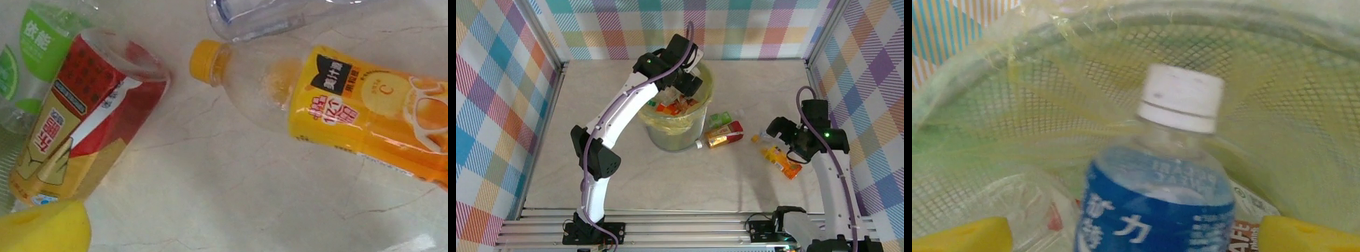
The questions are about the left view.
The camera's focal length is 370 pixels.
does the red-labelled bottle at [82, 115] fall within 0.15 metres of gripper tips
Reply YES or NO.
NO.
